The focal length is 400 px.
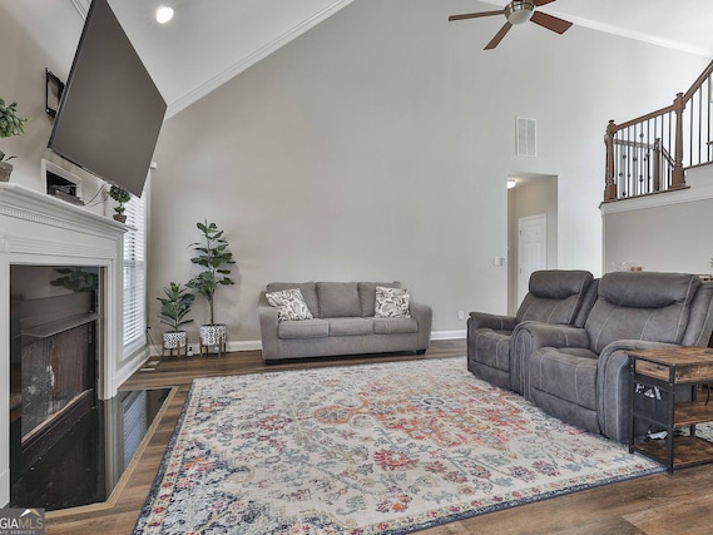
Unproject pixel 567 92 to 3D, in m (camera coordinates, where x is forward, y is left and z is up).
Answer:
(6.61, -3.51, 2.92)

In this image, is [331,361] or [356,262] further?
[356,262]

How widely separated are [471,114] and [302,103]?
2.60 metres

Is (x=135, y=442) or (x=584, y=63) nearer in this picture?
(x=135, y=442)

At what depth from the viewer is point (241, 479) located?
2044mm

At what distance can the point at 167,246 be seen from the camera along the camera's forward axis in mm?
5090

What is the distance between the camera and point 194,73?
4.66 metres

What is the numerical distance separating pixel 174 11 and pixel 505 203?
4980 mm

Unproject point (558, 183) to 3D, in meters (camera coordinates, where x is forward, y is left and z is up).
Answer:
(6.59, -3.35, 1.39)

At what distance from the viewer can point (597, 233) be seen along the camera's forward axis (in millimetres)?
6770

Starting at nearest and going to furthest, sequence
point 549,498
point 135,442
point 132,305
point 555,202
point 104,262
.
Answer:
point 549,498 < point 135,442 < point 104,262 < point 132,305 < point 555,202

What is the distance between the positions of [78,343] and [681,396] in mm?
4189

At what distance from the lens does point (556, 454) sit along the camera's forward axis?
2260 mm

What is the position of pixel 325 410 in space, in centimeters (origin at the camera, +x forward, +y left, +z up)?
(301, 23, -107)

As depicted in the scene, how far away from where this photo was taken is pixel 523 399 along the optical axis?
317 cm

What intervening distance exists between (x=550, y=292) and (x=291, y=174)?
3.56 m

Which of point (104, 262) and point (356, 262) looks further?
point (356, 262)

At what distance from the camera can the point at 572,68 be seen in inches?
261

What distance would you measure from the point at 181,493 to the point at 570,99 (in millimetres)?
7533

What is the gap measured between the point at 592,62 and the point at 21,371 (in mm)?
8386

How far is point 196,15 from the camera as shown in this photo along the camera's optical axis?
3.69 meters

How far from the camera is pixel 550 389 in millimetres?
2792

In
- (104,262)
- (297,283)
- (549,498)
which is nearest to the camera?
(549,498)
